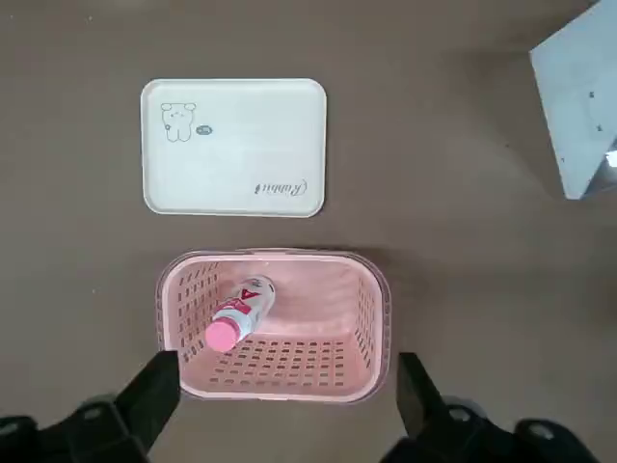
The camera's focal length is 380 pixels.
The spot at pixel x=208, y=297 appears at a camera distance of 61 centimeters.
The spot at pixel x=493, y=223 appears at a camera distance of 61 centimeters.
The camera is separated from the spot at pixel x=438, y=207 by 61 centimeters.
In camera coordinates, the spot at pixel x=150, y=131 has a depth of 63 centimeters.
